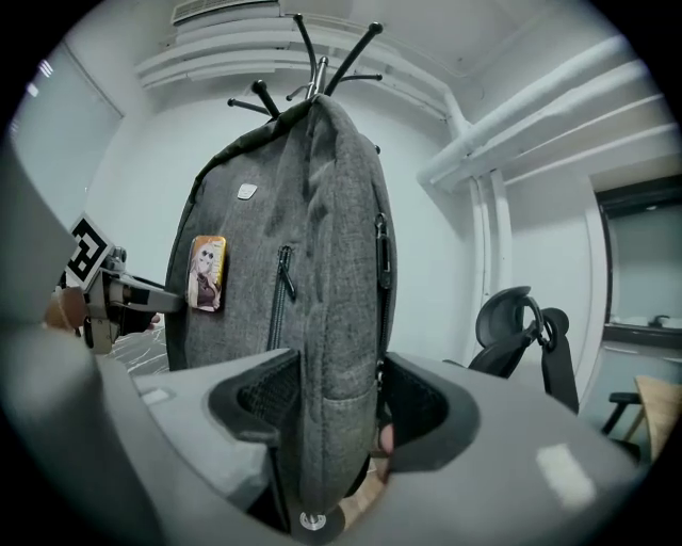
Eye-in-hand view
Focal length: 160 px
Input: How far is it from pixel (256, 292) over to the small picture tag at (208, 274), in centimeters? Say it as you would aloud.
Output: five centimetres
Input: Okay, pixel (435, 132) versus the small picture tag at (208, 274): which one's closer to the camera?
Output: the small picture tag at (208, 274)
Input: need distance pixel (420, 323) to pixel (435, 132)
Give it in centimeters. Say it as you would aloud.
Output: one hundred eighty-three centimetres
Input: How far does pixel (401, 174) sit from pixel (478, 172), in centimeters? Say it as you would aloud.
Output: fifty-nine centimetres
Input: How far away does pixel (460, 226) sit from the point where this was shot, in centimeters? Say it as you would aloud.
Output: one hundred twenty-four centimetres
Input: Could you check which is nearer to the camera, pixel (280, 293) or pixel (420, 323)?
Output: pixel (280, 293)
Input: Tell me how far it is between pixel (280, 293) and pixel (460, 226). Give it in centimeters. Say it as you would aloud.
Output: one hundred sixty-four centimetres
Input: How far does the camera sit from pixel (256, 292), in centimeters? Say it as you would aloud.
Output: thirteen centimetres
